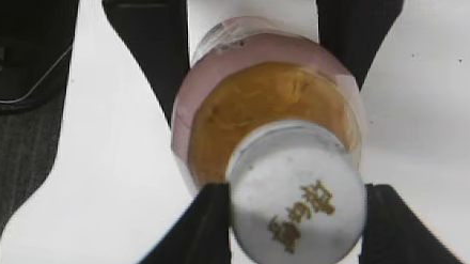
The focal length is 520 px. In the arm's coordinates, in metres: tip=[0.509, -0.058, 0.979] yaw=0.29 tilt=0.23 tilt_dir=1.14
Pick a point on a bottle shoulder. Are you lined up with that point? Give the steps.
Bottle shoulder: pixel (270, 109)
Where the gripper would land: (298, 227)
Error right in the image ≈ -0.003 m
Error up in the image ≈ 0.024 m
Image right, in the arm's axes = (cos(yaw), sin(yaw)) = (cos(0.29), sin(0.29)) = (0.958, 0.286)
Image up, in the arm's axes = (-sin(yaw), cos(yaw)) = (-0.286, 0.958)
Move = error right * image right + error up * image up = -0.003 * (0.958, 0.286) + 0.024 * (-0.286, 0.958) = (-0.010, 0.022) m
Goal = tip + move = (0.509, -0.058) + (-0.010, 0.022) = (0.499, -0.036) m
Length of the move = sqrt((-0.010)^2 + 0.022^2) = 0.024 m
Lined up (within 0.02 m)? 0.024 >= 0.02, so no
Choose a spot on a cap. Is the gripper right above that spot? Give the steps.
Cap: pixel (296, 215)
Where the gripper would land: (298, 227)
Error right in the image ≈ -0.002 m
Error up in the image ≈ 0.010 m
Image right, in the arm's axes = (cos(yaw), sin(yaw)) = (cos(0.29), sin(0.29)) = (0.958, 0.286)
Image up, in the arm's axes = (-sin(yaw), cos(yaw)) = (-0.286, 0.958)
Move = error right * image right + error up * image up = -0.002 * (0.958, 0.286) + 0.010 * (-0.286, 0.958) = (-0.005, 0.009) m
Goal = tip + move = (0.509, -0.058) + (-0.005, 0.009) = (0.504, -0.049) m
Length of the move = sqrt((-0.005)^2 + 0.009^2) = 0.010 m
Lined up (within 0.02 m)? 0.010 < 0.02, so yes
